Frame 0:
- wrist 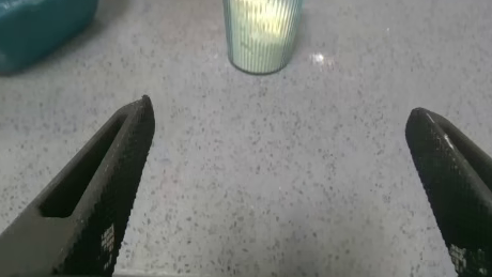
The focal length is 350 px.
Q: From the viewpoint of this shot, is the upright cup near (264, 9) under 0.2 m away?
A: no
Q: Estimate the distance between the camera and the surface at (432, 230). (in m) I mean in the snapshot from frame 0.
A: The camera is 0.276 m from the surface at (432, 230).
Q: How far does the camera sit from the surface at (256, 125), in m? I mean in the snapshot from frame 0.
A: It's 0.338 m away.
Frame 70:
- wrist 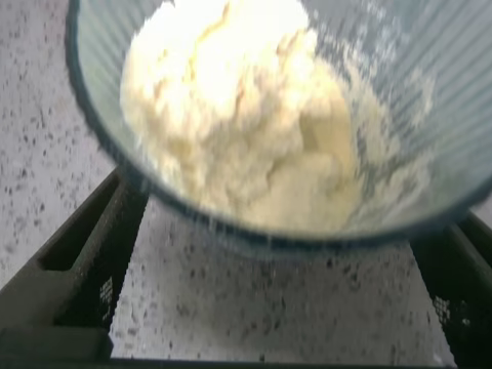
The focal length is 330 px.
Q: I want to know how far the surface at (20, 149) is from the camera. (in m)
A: I'd estimate 0.167 m.
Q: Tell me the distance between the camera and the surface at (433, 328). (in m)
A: Maybe 0.143 m.
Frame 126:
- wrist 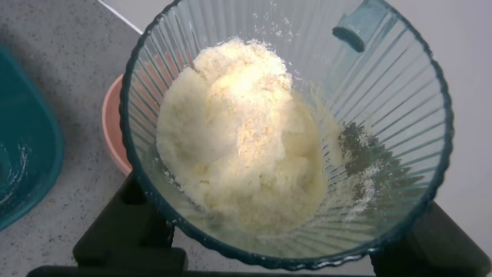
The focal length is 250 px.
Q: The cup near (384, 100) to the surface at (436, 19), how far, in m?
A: I'd say 0.223 m.
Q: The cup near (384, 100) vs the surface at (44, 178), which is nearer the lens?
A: the cup near (384, 100)
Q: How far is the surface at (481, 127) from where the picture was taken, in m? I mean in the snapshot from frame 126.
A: About 0.284 m.
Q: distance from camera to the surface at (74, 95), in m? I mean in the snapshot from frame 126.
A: Approximately 0.286 m.
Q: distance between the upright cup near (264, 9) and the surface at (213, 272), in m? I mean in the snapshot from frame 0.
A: Around 0.230 m.
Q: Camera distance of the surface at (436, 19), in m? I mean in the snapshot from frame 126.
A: Roughly 0.243 m.
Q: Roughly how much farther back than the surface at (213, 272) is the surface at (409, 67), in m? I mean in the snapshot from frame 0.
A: The surface at (409, 67) is farther by 0.143 m.
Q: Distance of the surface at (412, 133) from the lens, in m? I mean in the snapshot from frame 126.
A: About 0.088 m from the camera.
